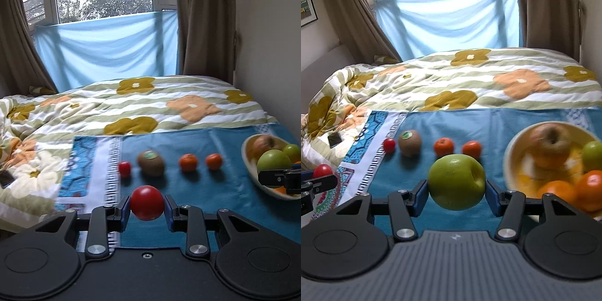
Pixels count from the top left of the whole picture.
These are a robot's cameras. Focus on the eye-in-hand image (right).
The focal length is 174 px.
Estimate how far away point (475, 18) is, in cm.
122.4
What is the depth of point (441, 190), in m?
0.123
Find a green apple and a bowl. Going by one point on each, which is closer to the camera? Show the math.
Green apple: at (456, 182), depth ~ 12.0 cm
Bowl: at (509, 148), depth ~ 26.9 cm
Compare the depths: 12.0 < 26.9
Closer to the camera: green apple
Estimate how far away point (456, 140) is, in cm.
35.3
